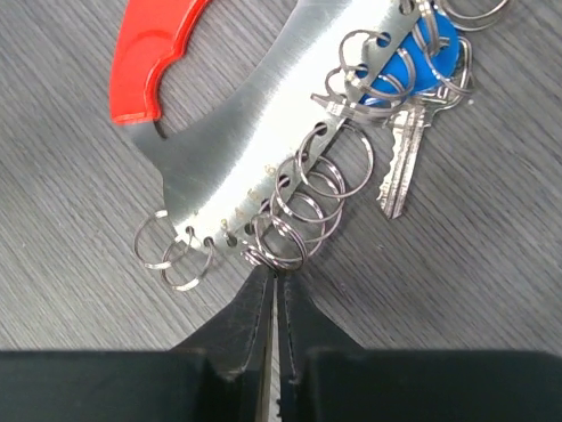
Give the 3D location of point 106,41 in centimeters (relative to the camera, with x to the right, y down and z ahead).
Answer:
(-6.4, -6.2, 16.6)

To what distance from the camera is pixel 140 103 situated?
0.520ft

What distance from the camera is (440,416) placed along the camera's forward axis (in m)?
0.031

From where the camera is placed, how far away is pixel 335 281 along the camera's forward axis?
0.146m

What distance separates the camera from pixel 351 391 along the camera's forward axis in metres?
0.034

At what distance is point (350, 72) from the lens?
0.129m

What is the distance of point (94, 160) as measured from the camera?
176 mm

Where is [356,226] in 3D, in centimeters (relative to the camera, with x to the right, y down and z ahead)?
(2.4, 0.5, 14.1)

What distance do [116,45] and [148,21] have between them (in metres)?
0.016

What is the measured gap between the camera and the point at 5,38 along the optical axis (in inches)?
7.26

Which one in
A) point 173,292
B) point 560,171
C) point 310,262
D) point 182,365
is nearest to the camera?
point 182,365

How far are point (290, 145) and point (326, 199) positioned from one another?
20 mm

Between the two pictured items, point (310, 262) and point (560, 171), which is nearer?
point (560, 171)

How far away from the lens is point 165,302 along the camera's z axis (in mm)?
172

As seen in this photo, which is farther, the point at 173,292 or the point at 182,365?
the point at 173,292

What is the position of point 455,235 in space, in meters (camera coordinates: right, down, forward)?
(0.051, 0.007, 0.130)

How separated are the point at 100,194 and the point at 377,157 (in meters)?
0.109

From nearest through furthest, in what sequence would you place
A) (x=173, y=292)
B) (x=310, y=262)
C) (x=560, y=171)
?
(x=560, y=171) < (x=310, y=262) < (x=173, y=292)

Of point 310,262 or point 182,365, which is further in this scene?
point 310,262

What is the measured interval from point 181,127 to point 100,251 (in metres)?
0.063

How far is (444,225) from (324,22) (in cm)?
6.9

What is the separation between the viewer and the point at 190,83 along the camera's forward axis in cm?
15.6
